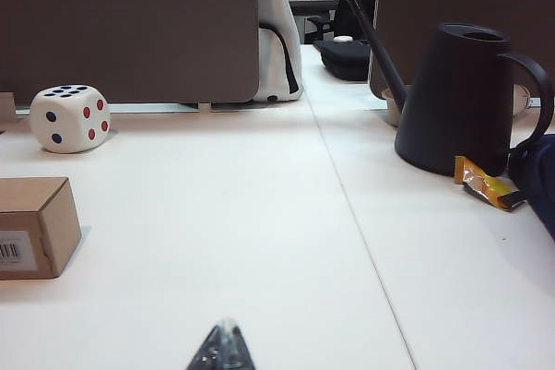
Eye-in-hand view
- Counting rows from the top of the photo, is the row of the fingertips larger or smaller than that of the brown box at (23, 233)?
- larger
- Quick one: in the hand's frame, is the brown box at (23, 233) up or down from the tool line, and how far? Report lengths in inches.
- down by 5.8 inches
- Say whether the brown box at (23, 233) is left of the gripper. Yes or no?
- yes
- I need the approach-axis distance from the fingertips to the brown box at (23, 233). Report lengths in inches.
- 7.8 inches
